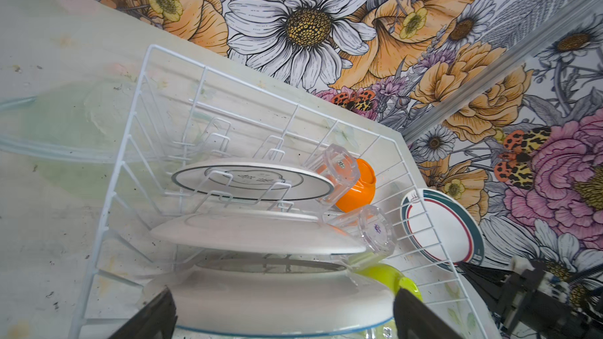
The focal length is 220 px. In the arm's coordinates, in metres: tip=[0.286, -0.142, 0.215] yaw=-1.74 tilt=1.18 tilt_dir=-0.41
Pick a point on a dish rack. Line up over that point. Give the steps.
Dish rack: pixel (173, 135)
Where the gripper would land: (261, 313)
Gap right in the image ≈ -0.081 m
Gap up in the image ≈ 0.240 m
Image right, in the arm's axes = (cos(yaw), sin(yaw)) = (cos(-1.74), sin(-1.74)) = (-0.168, -0.986)
Image up, in the arm's axes = (-sin(yaw), cos(yaw)) = (0.986, -0.168)
Move = gap right × image right + gap up × image up = -0.081 × (-0.168, -0.986) + 0.240 × (0.986, -0.168) = (0.250, 0.040) m
Target = tip + move = (0.286, -0.142) + (0.250, 0.040) = (0.536, -0.102) m
Distance to move = √(0.250² + 0.040²) = 0.253 m
Lined up to begin with (within 0.02 m)? 0.253 ≥ 0.02, so no
